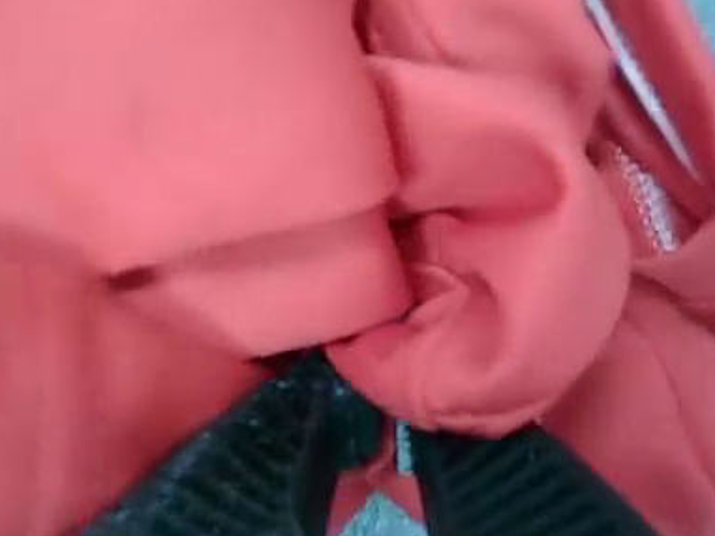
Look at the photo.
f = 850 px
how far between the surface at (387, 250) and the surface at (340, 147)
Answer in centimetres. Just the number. 1.7
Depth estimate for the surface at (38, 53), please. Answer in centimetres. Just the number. 12.2
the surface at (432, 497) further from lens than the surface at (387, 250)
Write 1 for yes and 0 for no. 0
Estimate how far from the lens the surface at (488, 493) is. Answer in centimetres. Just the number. 9.9
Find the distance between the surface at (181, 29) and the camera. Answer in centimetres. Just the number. 11.9
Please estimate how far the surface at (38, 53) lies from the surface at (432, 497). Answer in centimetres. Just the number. 8.0
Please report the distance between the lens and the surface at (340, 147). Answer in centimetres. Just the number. 12.1
